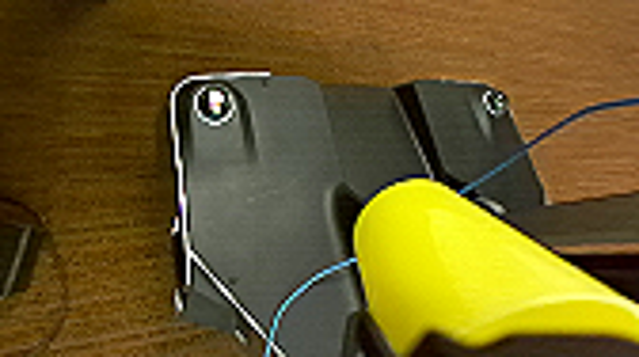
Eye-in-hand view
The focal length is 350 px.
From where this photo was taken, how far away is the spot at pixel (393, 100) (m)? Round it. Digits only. 0.66
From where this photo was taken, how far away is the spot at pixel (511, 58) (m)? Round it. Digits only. 1.08
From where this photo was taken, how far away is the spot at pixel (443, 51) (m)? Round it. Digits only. 1.01
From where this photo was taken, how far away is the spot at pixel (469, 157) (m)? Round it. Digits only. 0.63
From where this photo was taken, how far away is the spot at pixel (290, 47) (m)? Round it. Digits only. 0.84
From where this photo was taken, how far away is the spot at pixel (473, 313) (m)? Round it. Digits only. 0.10
